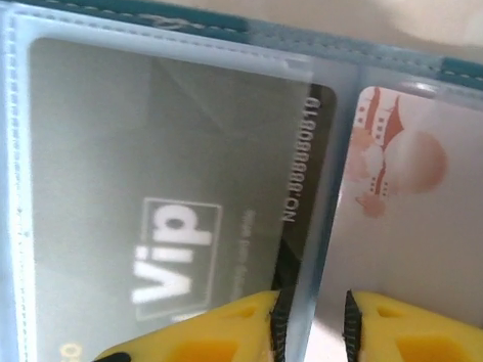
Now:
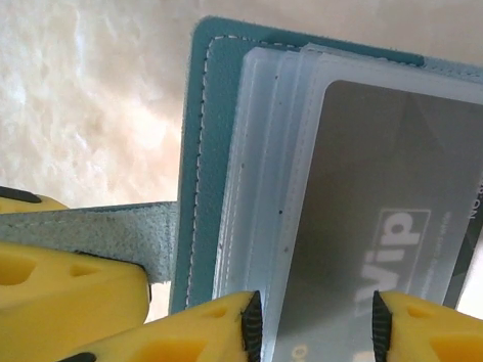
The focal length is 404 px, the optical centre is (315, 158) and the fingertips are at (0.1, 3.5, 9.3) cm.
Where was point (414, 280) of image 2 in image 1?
[216, 287]
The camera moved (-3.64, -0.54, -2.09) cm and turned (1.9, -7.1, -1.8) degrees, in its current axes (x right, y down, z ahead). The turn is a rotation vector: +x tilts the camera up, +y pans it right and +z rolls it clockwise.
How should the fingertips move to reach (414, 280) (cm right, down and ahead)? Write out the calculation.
In image 1: (216, 287)
Lens distortion: small
With the camera's turn undone = (216, 287) rotated by (-1.9, 7.1, 1.8) degrees = (263, 296)
Disparity in x = 263 - 414 = -151 px
Pixels from centre = 263 - 315 = -52 px
Depth = (focal length * move right - pixels from centre * move ahead) / disparity = (404 * (-3.64) - (-52) * (-2.09)) / (-151) = (-1470.56 - 108.68) / (-151) = -1579.24 / (-151) = 10.5 cm
Right of the camera = (x - centre x) * depth / focal length = (414 - 315) * 10.5 / 404 = 2.6 cm
Down from the camera = (y - centre y) * depth / focal length = (280 - 158) * 10.5 / 404 = 3.2 cm
Offset = (right, down, depth) - fingertips = (2.6, 3.2, 10.5) - (0.1, 3.5, 9.3) = (2.5, -0.3, 1.2) cm
If I closed now, would that point be between the fingertips? maybe
